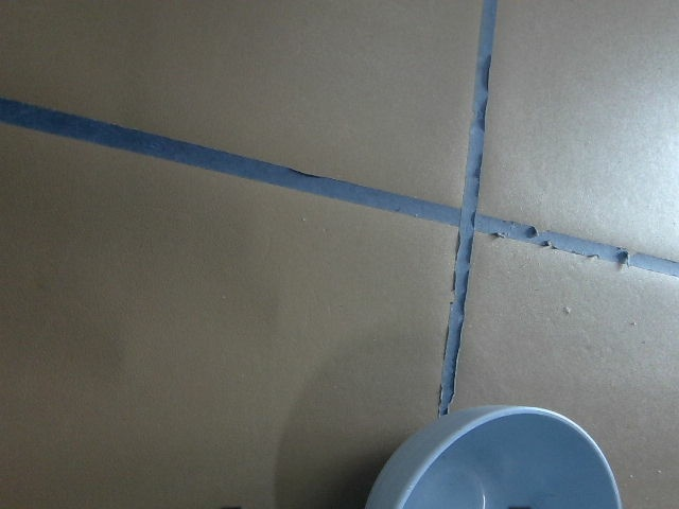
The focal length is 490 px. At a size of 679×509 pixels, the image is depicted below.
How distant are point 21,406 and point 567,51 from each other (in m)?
0.346

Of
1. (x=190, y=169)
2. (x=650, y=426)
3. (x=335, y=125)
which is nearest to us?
(x=190, y=169)

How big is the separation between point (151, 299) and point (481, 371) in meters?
0.177

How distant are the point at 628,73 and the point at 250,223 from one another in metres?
0.276

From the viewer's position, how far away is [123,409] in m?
0.205

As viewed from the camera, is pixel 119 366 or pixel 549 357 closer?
pixel 119 366

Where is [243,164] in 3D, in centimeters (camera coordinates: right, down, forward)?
(-4.5, -4.3, 22.8)

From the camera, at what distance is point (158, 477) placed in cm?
20.9

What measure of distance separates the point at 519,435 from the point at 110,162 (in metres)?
0.226

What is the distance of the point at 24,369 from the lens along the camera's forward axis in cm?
19.2

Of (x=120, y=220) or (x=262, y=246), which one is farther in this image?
(x=262, y=246)

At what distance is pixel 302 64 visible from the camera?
0.790ft

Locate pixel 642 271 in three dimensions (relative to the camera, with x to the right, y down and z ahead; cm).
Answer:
(20.1, 1.0, 32.7)

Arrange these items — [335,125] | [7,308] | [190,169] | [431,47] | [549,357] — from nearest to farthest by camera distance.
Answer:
[7,308], [190,169], [335,125], [431,47], [549,357]

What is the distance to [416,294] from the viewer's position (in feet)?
0.855

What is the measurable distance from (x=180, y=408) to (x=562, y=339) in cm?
22.1

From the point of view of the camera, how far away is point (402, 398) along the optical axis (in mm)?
255

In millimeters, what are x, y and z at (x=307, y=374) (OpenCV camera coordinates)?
(-16, 56, 236)

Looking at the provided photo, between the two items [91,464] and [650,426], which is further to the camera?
[650,426]

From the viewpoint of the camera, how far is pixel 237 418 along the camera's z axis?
0.731 ft

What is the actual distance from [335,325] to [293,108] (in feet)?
0.351

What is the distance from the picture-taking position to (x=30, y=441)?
19.2 cm

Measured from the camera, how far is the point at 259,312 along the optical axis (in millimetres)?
228
